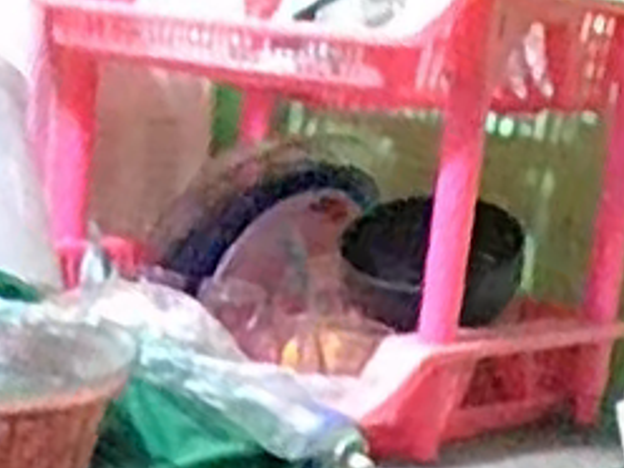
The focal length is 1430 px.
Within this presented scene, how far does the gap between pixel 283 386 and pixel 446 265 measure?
17.1cm

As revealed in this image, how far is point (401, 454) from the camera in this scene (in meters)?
1.005

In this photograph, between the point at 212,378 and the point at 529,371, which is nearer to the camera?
the point at 212,378

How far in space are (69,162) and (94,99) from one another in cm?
5.9

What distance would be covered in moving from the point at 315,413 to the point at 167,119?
1.498 feet

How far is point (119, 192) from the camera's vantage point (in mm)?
1296

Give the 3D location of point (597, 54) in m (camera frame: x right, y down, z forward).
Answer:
(0.225, -0.142, 1.127)

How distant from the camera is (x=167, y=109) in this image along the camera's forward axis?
1.291 metres

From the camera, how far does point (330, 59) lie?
0.985 meters

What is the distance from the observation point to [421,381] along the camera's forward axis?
0.998 meters

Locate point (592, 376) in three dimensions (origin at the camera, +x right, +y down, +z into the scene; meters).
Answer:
(0.232, 0.117, 1.166)

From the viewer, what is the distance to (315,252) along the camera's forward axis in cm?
117.1

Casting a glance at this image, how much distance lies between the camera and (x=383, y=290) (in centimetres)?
117.6

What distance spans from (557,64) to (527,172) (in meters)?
0.153

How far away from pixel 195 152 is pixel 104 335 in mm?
514

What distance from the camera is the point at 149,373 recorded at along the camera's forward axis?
0.855 m

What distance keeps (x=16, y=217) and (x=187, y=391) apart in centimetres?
27.1

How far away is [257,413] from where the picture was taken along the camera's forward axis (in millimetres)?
885

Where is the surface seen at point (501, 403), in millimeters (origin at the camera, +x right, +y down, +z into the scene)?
(152, 136, 1132)
